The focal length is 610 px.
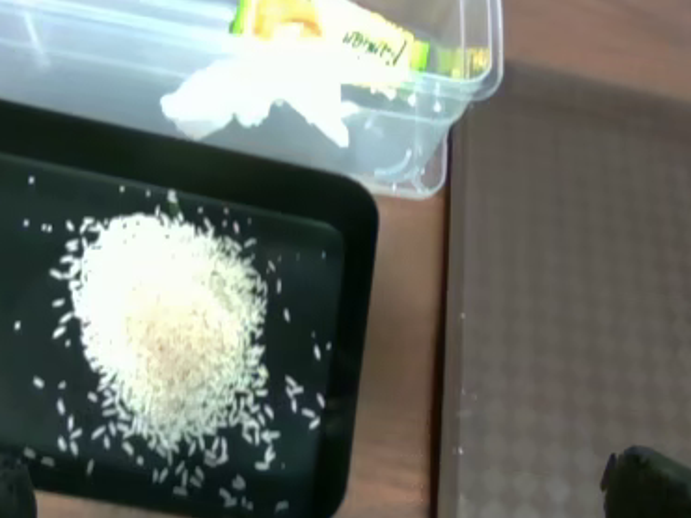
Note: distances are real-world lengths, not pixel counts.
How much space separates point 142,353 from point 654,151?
0.379 metres

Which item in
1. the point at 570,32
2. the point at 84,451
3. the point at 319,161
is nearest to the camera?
the point at 84,451

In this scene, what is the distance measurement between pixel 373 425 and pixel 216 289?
0.112 metres

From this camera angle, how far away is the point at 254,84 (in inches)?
12.18

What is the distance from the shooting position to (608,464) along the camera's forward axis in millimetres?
336

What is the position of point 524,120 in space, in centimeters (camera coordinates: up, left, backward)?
(9.8, -12.6, -43.5)

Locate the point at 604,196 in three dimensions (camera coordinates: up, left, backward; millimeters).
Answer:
(42, -176, -420)

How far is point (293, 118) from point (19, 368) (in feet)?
0.631

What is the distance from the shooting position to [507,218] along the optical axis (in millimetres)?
395

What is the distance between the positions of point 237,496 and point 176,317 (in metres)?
0.097

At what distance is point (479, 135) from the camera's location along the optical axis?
1.380 feet

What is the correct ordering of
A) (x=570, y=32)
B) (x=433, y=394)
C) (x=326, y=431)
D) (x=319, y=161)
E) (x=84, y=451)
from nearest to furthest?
(x=84, y=451) → (x=326, y=431) → (x=433, y=394) → (x=319, y=161) → (x=570, y=32)

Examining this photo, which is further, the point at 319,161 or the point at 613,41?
the point at 613,41

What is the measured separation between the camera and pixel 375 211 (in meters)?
0.333

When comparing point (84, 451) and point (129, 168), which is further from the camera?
point (129, 168)

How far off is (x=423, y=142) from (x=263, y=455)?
19.0 centimetres

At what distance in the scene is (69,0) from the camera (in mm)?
400

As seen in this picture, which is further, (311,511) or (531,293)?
(531,293)

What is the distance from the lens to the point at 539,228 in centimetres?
39.8

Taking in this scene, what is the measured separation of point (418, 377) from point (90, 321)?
0.180 metres

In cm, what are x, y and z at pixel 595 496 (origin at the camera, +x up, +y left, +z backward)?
(-12.8, -13.4, -32.9)

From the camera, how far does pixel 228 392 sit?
0.310 m

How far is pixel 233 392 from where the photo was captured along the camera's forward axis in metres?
0.311
